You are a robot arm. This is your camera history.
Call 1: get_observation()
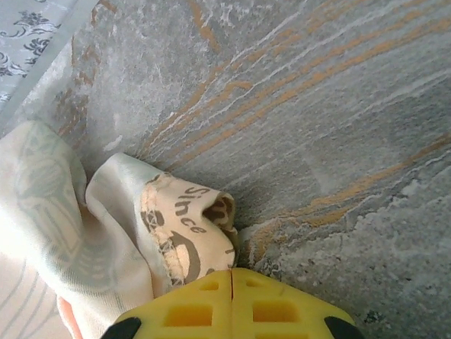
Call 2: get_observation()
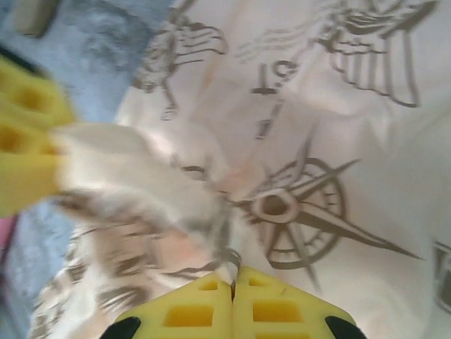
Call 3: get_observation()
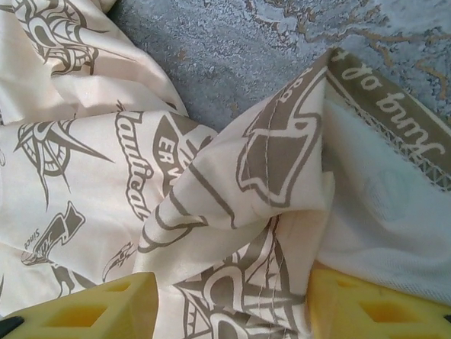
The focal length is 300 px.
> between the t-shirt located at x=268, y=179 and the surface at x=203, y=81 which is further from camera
the surface at x=203, y=81
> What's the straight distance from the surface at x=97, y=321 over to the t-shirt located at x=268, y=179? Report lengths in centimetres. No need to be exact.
5 centimeters
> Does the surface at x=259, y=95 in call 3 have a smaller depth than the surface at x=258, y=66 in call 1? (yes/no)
no
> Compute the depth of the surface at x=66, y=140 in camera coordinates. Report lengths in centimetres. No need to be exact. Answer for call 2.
11 centimeters
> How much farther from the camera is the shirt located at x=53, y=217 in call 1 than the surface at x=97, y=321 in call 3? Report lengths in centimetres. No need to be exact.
4 centimeters
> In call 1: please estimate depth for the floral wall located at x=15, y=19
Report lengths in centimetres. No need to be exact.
16 centimeters
